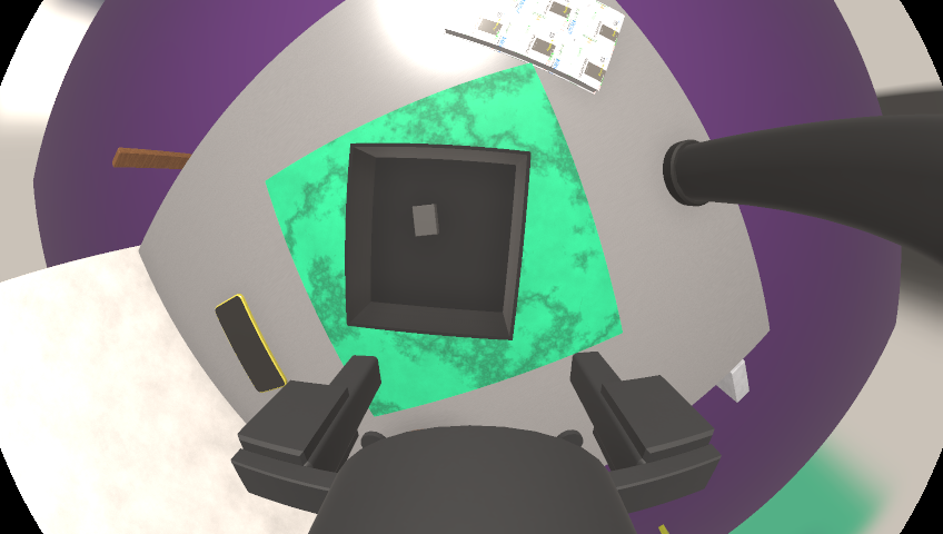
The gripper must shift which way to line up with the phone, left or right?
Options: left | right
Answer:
left
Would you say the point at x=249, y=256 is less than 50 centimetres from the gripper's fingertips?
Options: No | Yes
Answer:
Yes
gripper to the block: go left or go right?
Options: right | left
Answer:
left
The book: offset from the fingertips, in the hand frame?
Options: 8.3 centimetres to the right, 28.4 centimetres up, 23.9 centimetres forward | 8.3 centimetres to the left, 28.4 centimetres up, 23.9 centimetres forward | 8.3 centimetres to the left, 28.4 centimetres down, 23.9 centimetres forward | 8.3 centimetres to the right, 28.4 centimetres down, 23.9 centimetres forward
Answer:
8.3 centimetres to the right, 28.4 centimetres up, 23.9 centimetres forward
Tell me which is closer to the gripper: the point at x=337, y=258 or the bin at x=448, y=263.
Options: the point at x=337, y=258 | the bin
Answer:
the bin
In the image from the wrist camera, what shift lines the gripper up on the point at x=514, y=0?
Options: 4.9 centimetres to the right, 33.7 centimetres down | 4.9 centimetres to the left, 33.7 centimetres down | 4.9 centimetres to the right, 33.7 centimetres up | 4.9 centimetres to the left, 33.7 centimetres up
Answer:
4.9 centimetres to the right, 33.7 centimetres up
